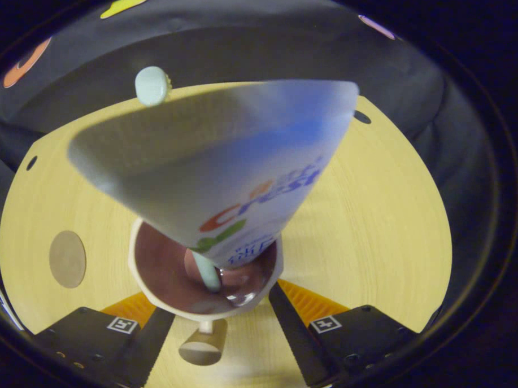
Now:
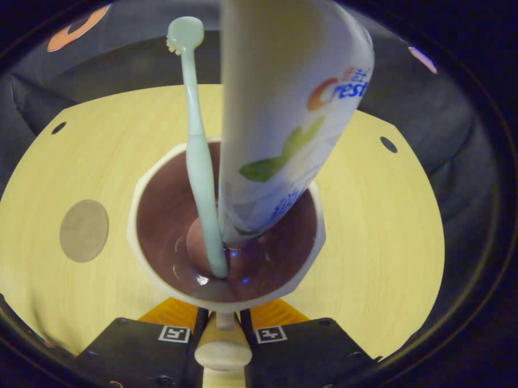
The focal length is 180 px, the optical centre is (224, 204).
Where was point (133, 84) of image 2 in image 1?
[90, 108]
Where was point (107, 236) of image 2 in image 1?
[87, 262]
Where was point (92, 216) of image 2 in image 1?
[71, 245]
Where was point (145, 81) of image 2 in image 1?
[100, 103]
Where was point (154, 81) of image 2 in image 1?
[109, 102]
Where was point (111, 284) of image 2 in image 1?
[100, 305]
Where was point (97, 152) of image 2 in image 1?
[65, 183]
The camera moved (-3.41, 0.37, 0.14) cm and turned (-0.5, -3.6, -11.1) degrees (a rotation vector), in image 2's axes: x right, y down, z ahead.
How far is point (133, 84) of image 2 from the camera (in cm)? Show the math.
Same point in image 1: (90, 108)
Lens distortion: too large to triangulate
Depth by eye ≈ 31.5 cm
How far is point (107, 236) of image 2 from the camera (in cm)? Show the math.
Same point in image 1: (87, 262)
Lens distortion: too large to triangulate
Depth by eye ≈ 16.3 cm
